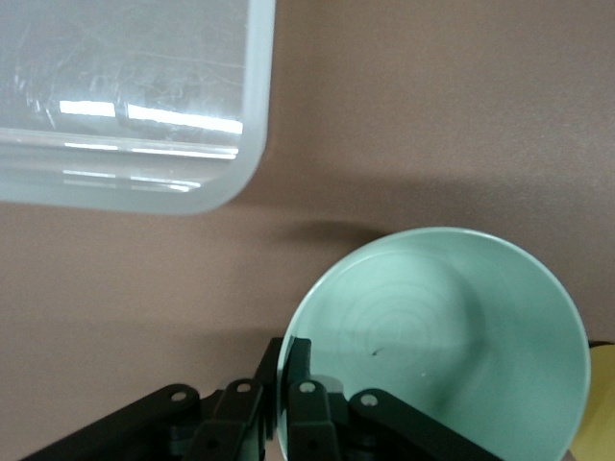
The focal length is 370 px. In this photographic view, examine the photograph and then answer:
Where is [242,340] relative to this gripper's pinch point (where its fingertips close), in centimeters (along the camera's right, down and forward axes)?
(-2.1, -1.3, 1.0)

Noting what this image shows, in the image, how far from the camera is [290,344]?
14.5cm

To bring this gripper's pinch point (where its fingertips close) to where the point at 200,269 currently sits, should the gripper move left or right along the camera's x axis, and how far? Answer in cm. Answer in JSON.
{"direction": "left", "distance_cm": 3.9}

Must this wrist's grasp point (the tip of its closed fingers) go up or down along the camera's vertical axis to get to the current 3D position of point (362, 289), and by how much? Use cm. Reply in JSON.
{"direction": "up", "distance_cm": 3.8}

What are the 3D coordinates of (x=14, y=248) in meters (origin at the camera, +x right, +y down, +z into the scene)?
(-0.131, 0.006, 0.164)

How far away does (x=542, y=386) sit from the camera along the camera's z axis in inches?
5.28

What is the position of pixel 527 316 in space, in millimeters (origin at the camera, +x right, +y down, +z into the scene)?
(82, 31, 140)

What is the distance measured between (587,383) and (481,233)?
2.32 inches

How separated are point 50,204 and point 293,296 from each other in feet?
0.37

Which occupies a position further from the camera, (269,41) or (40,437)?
(40,437)

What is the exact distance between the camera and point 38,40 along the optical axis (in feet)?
0.49

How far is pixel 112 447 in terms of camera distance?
91 mm

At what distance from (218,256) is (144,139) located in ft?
0.19

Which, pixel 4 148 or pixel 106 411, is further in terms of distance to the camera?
pixel 106 411

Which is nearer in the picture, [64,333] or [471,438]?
[471,438]

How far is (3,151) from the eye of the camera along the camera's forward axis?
0.511 feet

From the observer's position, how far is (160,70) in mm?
154

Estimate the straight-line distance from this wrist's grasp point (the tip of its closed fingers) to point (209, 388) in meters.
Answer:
0.04

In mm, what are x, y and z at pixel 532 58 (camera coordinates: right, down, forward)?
(94, -75, 157)

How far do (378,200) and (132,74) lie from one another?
11.7 cm

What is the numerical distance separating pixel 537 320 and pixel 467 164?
2.75 inches

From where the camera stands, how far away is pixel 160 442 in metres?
0.10

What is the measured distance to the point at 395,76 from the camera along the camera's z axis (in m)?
0.16

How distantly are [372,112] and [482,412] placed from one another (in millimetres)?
133

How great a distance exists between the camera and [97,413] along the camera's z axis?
0.18 metres
